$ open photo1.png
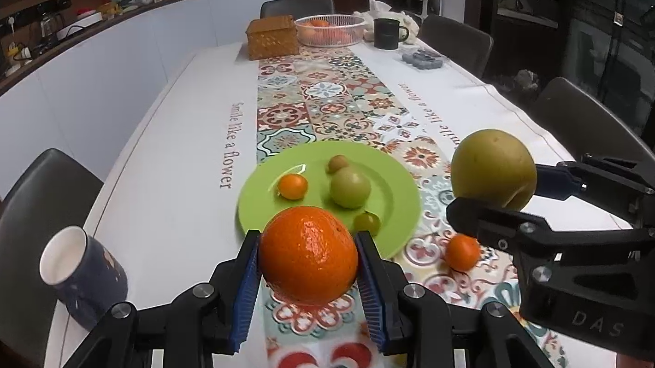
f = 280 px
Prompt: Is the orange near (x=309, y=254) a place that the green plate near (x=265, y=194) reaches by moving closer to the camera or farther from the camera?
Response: closer

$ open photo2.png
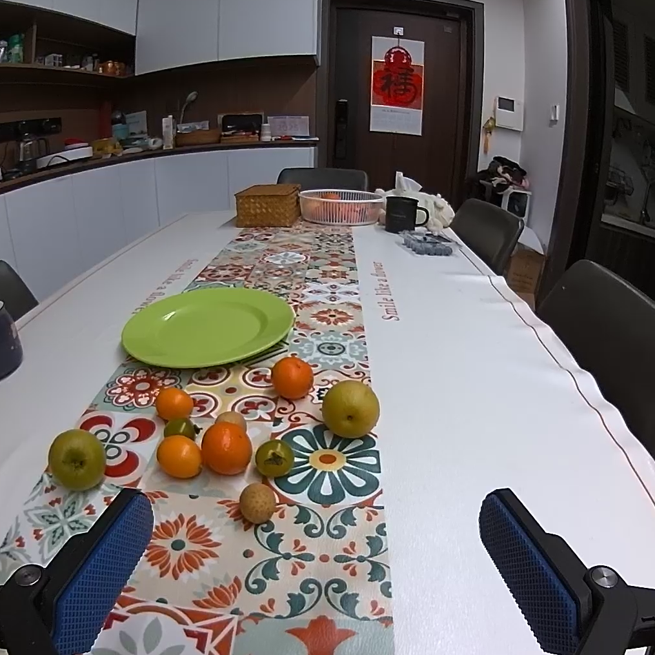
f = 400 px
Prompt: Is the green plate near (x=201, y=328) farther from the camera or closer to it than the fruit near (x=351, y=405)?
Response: farther

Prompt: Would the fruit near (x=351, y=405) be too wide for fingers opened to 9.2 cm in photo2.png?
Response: no

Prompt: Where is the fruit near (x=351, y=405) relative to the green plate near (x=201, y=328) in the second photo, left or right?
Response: right

